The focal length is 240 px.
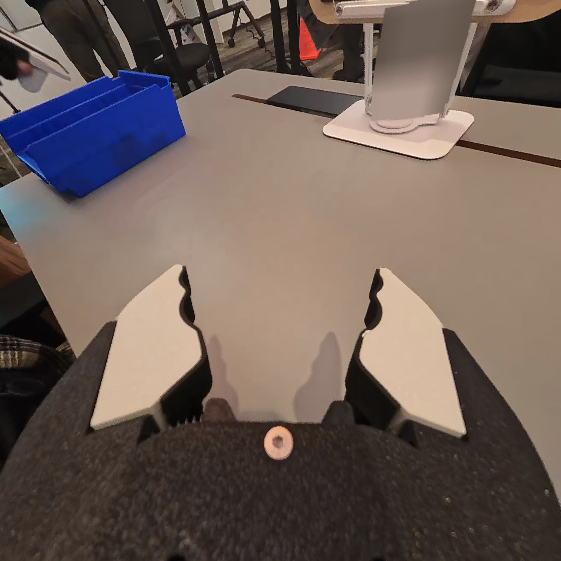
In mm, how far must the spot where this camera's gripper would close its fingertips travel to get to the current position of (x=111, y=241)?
348

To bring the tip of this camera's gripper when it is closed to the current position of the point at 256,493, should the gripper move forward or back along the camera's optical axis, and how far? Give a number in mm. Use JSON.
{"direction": "back", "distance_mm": 101}

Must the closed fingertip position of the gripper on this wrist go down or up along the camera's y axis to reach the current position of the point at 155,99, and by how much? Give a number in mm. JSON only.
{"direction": "up", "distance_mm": 343}

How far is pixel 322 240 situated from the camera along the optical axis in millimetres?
307

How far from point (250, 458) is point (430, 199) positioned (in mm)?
373

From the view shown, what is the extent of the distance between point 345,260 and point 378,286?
7.03 inches

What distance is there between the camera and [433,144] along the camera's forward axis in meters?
0.383

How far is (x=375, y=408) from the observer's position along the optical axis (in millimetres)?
67

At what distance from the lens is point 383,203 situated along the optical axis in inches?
12.94

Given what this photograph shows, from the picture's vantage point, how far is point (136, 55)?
183.9 centimetres

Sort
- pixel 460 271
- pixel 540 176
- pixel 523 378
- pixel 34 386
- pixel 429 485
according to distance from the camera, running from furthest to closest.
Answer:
1. pixel 540 176
2. pixel 34 386
3. pixel 460 271
4. pixel 523 378
5. pixel 429 485

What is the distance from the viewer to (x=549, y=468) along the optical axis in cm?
16.1

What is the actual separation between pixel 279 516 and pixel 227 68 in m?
4.601

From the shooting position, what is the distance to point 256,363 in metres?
0.229

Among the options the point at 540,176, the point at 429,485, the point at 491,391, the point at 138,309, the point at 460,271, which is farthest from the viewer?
the point at 540,176

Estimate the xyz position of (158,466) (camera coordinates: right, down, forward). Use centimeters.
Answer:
(-2.3, 3.6, 4.5)

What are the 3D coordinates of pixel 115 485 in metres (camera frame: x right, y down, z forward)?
(-0.030, 0.037, 0.043)

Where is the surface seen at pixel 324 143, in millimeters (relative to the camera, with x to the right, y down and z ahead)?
(82, -254, 438)

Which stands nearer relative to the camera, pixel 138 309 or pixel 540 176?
pixel 138 309

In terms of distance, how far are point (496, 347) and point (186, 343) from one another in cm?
25.9

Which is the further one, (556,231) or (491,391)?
(556,231)

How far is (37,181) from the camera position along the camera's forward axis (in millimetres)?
518

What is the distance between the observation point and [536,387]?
0.615 feet

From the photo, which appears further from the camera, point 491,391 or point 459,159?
point 459,159

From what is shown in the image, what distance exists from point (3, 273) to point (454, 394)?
0.937 metres

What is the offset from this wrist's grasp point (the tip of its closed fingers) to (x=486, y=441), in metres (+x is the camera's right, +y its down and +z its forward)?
(0.047, 0.046, -0.090)

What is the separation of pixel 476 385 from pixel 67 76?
26.65 inches
